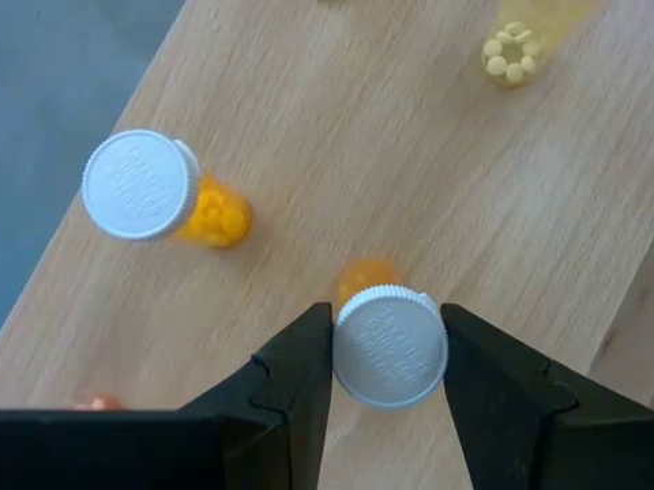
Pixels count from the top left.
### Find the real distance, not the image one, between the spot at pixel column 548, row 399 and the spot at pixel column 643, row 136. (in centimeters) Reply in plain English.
A straight line from the spot at pixel column 548, row 399 to the spot at pixel column 643, row 136 would be 13.3 centimeters long.

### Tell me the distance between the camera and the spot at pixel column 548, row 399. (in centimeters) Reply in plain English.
From where the picture was taken, the spot at pixel column 548, row 399 is about 6.1 centimeters away.

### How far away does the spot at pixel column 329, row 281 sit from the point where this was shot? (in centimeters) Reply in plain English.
The spot at pixel column 329, row 281 appears at a camera distance of 15.8 centimeters.

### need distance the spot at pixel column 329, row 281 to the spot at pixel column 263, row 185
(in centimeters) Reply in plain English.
As the crow flies, the spot at pixel column 329, row 281 to the spot at pixel column 263, row 185 is 4.2 centimeters.

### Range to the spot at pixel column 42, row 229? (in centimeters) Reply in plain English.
From the lens, the spot at pixel column 42, row 229 is about 94.2 centimeters away.

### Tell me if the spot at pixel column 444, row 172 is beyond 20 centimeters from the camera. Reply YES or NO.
NO

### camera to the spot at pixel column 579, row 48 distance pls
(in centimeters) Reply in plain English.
The camera sees the spot at pixel column 579, row 48 at a depth of 15.3 centimeters.

